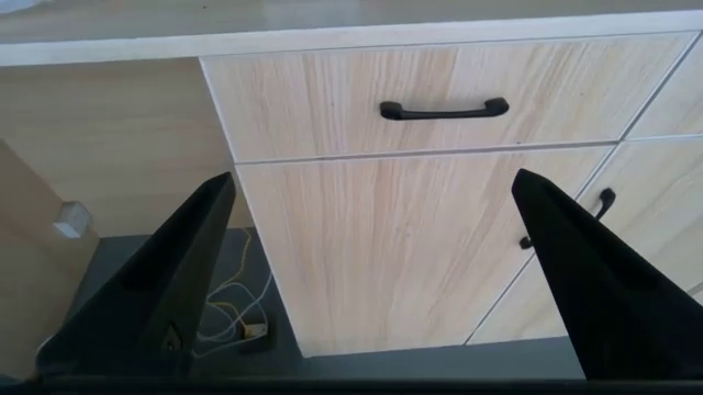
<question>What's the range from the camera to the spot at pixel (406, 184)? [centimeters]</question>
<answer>38.2 centimeters.</answer>
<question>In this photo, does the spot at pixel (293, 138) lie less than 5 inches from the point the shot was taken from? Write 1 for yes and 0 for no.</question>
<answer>0</answer>
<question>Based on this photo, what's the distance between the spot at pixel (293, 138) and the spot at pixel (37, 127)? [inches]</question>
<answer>37.5 inches.</answer>
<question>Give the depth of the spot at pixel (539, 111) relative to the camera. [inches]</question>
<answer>12.5 inches.</answer>
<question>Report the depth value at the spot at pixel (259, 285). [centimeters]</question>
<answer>118.4 centimeters.</answer>
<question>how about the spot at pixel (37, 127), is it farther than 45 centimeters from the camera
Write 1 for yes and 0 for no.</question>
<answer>1</answer>
